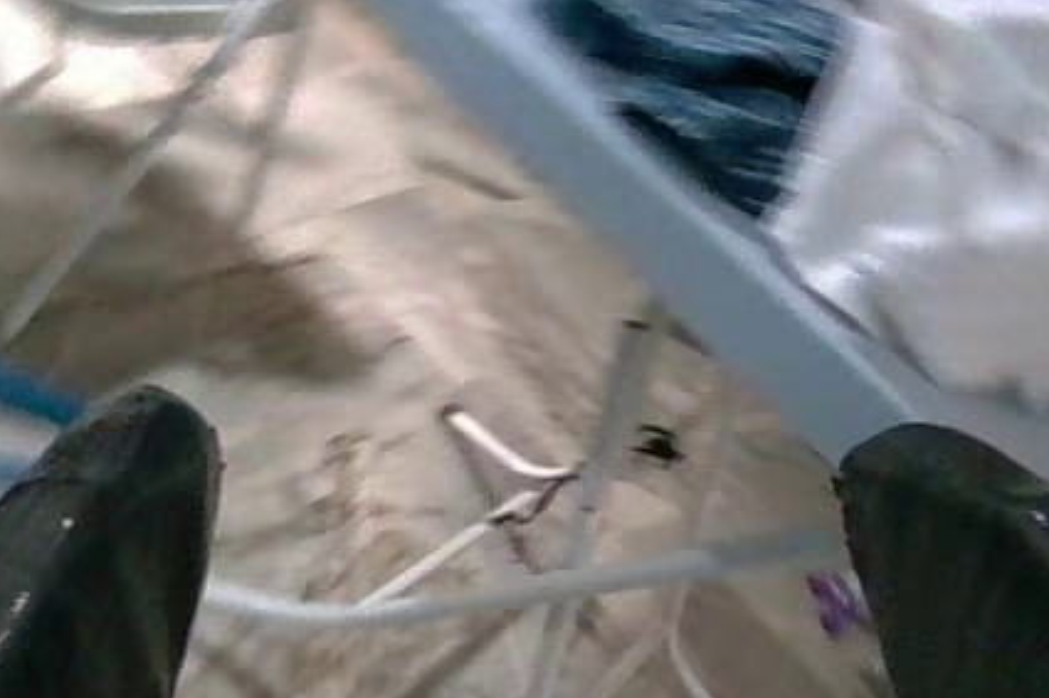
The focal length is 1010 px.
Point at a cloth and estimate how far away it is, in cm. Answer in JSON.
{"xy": [707, 55], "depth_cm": 46.8}
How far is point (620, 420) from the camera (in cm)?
77.8
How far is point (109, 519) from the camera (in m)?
0.073
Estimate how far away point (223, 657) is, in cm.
101.8
